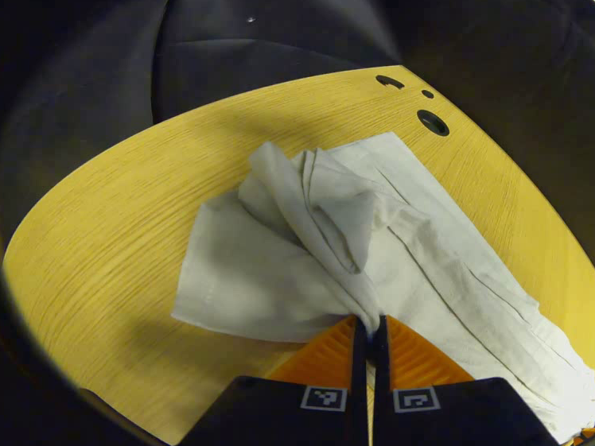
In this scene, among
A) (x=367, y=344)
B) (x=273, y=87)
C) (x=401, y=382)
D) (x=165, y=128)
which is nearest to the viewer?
(x=401, y=382)

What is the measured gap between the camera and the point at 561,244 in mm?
255

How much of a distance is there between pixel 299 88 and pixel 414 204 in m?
0.176

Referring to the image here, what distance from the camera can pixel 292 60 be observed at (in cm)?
41.0

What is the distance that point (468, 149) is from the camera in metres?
0.285

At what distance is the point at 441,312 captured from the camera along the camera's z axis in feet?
0.513

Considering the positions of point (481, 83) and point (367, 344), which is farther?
point (481, 83)

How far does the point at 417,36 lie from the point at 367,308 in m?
0.465

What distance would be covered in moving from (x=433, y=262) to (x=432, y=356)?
107mm

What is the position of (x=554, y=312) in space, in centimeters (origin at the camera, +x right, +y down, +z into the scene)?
(31.7, 14.9, 18.3)

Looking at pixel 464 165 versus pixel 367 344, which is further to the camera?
pixel 464 165

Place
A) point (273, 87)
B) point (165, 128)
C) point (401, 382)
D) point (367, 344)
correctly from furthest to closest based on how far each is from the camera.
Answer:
point (273, 87) → point (165, 128) → point (367, 344) → point (401, 382)

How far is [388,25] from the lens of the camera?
0.304m

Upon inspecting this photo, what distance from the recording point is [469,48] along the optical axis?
9.10 inches

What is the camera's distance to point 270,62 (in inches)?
16.23

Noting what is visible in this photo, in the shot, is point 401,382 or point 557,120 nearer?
point 401,382

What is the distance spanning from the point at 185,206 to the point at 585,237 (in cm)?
63.5

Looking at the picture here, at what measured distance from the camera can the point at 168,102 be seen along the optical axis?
427 mm

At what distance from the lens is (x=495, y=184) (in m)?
0.263

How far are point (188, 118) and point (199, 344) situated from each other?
0.175 m

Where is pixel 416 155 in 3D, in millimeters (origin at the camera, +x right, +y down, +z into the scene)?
(122, -81, 236)

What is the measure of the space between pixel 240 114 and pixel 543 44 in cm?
38.7

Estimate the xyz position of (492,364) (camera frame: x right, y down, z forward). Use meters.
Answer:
(0.144, 0.140, 0.132)
